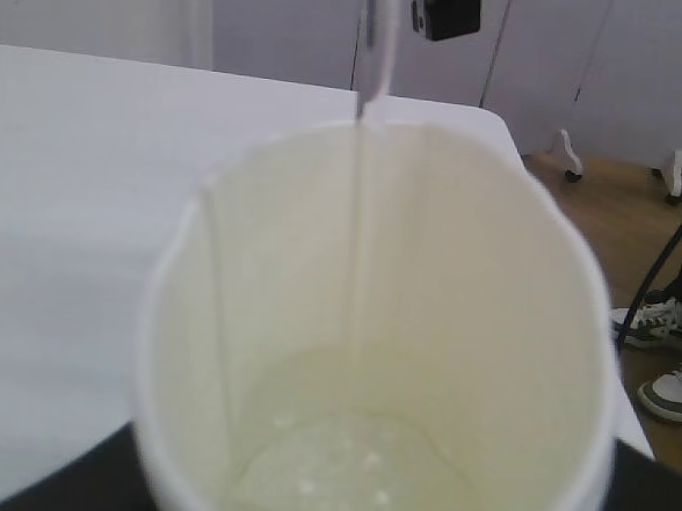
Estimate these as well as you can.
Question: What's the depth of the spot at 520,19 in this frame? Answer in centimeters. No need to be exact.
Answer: 135cm

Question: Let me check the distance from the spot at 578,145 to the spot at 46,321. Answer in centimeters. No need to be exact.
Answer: 159cm

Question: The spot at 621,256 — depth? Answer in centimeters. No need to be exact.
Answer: 136cm

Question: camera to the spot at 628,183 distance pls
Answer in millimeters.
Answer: 1659mm

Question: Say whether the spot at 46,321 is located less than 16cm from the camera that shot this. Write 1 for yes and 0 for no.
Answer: 0

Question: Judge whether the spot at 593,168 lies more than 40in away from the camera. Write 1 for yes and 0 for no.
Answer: 1

